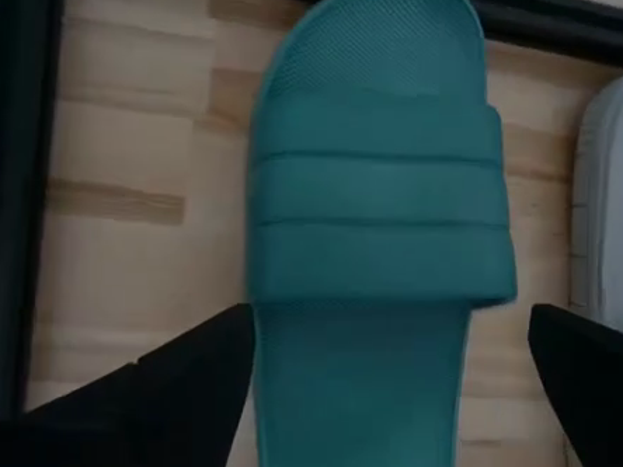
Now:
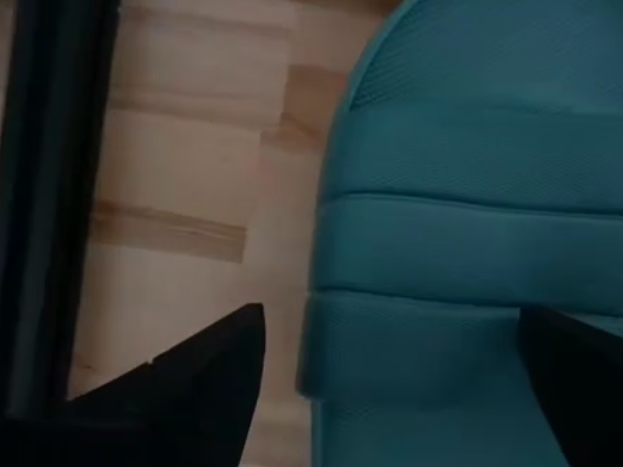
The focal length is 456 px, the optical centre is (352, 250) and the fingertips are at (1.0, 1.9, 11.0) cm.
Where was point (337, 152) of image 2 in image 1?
[260, 128]
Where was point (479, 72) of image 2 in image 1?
[357, 75]
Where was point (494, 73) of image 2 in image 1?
[367, 76]
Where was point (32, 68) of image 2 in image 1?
out of view
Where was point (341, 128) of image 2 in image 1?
[261, 111]
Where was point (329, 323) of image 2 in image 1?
[264, 249]
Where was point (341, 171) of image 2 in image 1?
[265, 141]
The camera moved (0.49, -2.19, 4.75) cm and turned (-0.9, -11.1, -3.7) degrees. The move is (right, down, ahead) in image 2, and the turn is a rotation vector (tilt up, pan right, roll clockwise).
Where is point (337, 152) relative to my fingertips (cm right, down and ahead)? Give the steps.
Match in image 1: (260, 128)
Lens distortion: small
With the camera's turn undone = (260, 128) rotated by (0.9, 11.1, 3.7) degrees = (357, 120)
Parallax in y = 120 - 152 = -32 px
Pixels from centre = 120 - 250 = -130 px
Depth = (focal length * move down - pixels from centre * move ahead) / parallax = (456 * (-2.19) - (-130) * 4.75) / (-32) = (-998.64 - (-617.5)) / (-32) = -381.14 / (-32) = 11.9 cm
Right of the camera = (x - centre x) * depth / focal length = (337 - 352) * 11.9 / 456 = -0.4 cm
Down from the camera = (y - centre y) * depth / focal length = (152 - 250) * 11.9 / 456 = -2.6 cm
From the fingertips = (right, down, depth) - fingertips = (-0.4, -2.6, 11.9) - (1.0, 1.9, 11.0) = (-1.4, -4.5, 0.9) cm
Is that point where the fingertips would close? no
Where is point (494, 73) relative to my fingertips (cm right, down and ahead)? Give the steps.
Match in image 1: (367, 76)
Lens distortion: small
With the camera's turn undone = (367, 76) rotated by (0.9, 11.1, 3.7) degrees = (469, 67)
Parallax in x = 469 - 494 = -25 px
Pixels from centre = 469 - 352 = 117 px
Depth = (focal length * move right - pixels from centre * move ahead) / parallax = (456 * 0.49 - 117 * 4.75) / (-25) = (223.44 - 555.75) / (-25) = -332.31 / (-25) = 13.3 cm
Right of the camera = (x - centre x) * depth / focal length = (494 - 352) * 13.3 / 456 = 4.1 cm
Down from the camera = (y - centre y) * depth / focal length = (73 - 250) * 13.3 / 456 = -5.2 cm
From the fingertips = (right, down, depth) - fingertips = (4.1, -5.2, 13.3) - (1.0, 1.9, 11.0) = (3.1, -7.1, 2.3) cm
Is that point where the fingertips would close? no
